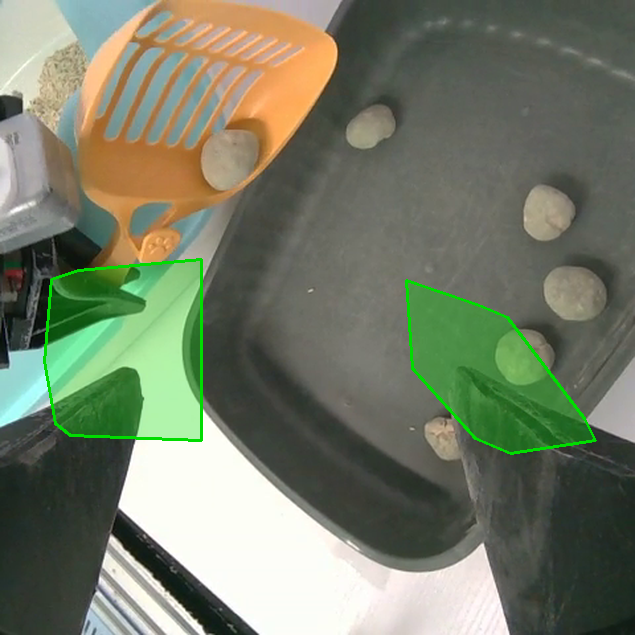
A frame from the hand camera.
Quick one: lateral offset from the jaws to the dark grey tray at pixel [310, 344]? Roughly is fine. Right: 1 cm
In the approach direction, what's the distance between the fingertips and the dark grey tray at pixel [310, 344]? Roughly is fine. 16 cm
